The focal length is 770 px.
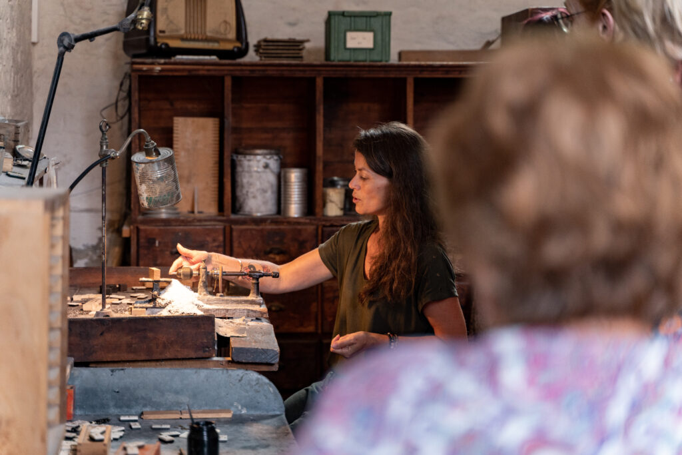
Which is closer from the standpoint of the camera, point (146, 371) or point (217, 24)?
point (146, 371)

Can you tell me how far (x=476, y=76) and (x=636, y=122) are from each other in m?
0.17

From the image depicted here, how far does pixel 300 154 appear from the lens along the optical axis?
468 centimetres

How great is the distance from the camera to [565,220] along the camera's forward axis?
2.36ft

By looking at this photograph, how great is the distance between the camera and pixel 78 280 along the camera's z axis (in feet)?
9.69

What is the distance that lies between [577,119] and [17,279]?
2.84ft

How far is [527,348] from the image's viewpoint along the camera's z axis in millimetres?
732

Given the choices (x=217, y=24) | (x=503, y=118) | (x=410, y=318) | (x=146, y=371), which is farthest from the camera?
(x=217, y=24)

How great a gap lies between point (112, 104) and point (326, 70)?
133 cm

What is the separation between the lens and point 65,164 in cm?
453

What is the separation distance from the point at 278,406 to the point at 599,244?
1.33 meters

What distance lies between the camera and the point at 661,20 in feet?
5.00

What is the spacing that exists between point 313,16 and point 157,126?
115 centimetres

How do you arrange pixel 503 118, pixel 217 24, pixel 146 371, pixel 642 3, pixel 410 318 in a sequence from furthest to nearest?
pixel 217 24, pixel 410 318, pixel 146 371, pixel 642 3, pixel 503 118

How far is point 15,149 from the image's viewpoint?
2539 mm

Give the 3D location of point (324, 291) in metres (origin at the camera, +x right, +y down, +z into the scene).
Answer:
(-0.09, 0.35, 4.24)

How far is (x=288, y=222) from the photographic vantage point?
4.18 meters

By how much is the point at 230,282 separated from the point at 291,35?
2015 millimetres

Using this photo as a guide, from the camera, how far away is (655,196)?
0.74 metres

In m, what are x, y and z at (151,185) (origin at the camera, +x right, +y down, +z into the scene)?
(-0.65, -0.14, 2.62)

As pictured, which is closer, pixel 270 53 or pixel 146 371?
pixel 146 371

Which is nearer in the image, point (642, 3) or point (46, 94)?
point (642, 3)

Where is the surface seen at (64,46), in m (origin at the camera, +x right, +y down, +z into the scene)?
(-0.84, -0.55, 2.33)
